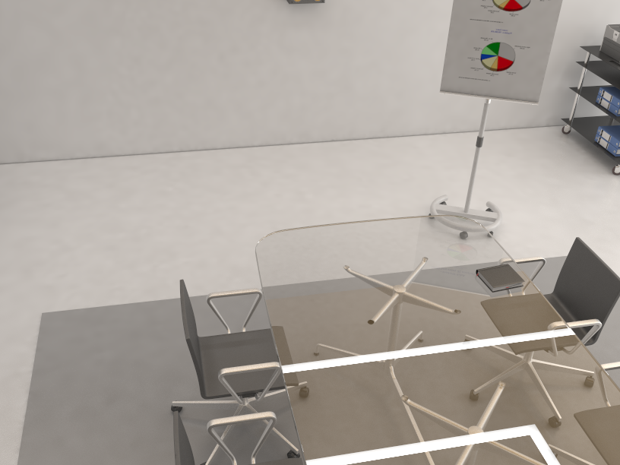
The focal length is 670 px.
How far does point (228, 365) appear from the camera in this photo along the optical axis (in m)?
3.27

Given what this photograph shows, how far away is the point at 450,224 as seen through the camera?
3.86 m

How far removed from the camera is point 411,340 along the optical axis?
9.95ft

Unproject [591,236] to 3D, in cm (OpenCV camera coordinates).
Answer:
(213, 3, 514)

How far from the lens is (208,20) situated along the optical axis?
5488 millimetres

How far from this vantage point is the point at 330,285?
335cm

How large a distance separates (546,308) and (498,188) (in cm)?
260

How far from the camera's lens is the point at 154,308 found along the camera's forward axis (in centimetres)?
424

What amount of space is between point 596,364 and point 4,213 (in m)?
4.25

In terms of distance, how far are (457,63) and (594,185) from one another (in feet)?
6.71

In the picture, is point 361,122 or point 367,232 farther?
point 361,122

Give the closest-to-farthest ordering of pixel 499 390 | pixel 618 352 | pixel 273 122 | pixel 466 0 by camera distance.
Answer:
pixel 499 390
pixel 618 352
pixel 466 0
pixel 273 122

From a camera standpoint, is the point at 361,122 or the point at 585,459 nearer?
the point at 585,459

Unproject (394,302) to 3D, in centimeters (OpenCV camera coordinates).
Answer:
(41, 33, 326)

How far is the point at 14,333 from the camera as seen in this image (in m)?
4.01

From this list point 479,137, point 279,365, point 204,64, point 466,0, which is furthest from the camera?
point 204,64

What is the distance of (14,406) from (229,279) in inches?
60.8

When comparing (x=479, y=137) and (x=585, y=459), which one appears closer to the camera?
(x=585, y=459)

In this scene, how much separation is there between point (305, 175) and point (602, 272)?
288cm

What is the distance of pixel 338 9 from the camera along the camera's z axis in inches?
224

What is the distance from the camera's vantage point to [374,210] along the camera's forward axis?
5.35 meters

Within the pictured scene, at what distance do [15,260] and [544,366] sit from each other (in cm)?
351

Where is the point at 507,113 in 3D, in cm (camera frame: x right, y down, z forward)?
(194, -116, 662)
